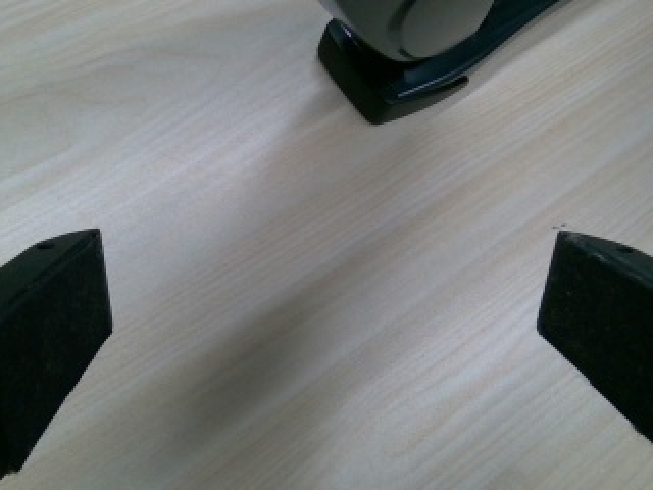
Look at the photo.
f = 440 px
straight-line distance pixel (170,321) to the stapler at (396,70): 13 centimeters
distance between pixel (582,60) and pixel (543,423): 17 centimeters
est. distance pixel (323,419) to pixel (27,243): 12 centimeters
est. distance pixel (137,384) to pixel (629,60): 27 centimeters
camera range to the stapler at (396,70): 18 centimeters
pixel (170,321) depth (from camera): 15 centimeters
